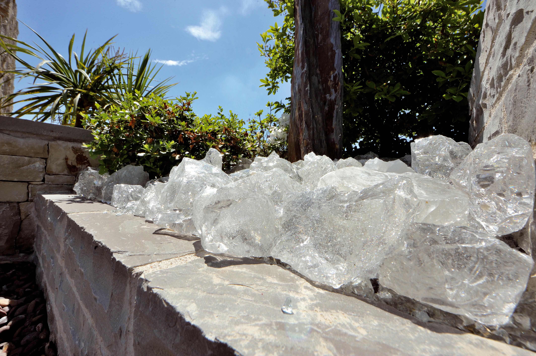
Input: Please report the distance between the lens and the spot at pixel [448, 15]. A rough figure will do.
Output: 106 cm
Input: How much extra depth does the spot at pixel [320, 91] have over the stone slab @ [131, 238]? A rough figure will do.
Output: 54 cm
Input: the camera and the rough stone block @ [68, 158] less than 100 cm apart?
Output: no
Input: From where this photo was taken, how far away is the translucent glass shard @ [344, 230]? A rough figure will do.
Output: 46 cm
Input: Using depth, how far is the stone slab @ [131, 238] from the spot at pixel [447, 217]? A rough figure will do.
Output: 55 cm
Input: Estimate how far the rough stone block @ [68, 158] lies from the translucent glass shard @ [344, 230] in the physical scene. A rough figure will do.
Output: 143 cm
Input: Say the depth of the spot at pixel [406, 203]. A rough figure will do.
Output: 44 cm
